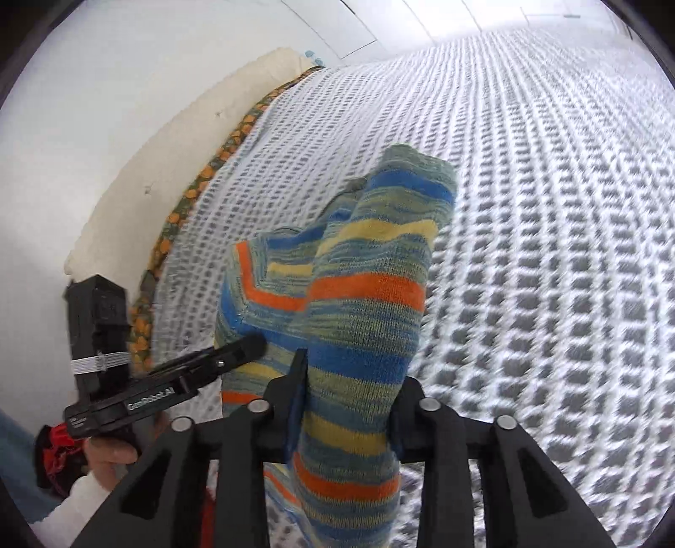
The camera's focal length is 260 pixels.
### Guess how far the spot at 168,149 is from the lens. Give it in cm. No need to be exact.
70

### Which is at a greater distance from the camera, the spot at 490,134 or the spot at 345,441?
spot at 490,134

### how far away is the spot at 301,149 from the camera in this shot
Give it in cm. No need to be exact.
67

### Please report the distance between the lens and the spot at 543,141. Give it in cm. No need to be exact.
28

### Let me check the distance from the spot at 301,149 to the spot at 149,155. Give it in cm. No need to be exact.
59

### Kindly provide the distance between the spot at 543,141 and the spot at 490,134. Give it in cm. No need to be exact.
11

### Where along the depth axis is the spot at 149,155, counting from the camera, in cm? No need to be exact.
66

